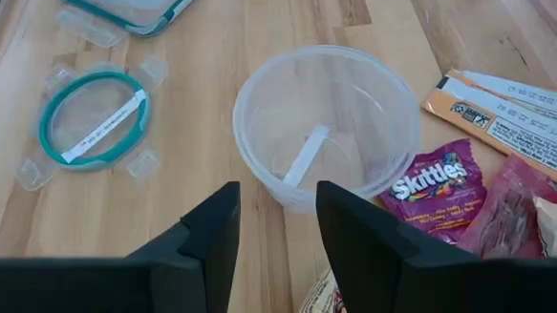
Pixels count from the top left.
how far forward must the claw go to be level with the large round container near 307,132
Measure in m.
Only counting the approach direction, the large round container near 307,132 is forward of the fingertip plane by 0.159 meters.
how far forward must the claw go to be level with the purple packet
Measure in m.
Only counting the approach direction, the purple packet is forward of the fingertip plane by 0.109 meters.
Would the tool's pointing direction hit within 0.02 meters of the large round container near 307,132? Yes or no?
No
If I wanted my jaws lined up with the purple packet, how far would I slide sideways (m)?
The left/right gap between the gripper fingers and the purple packet measures 0.128 meters to the right.
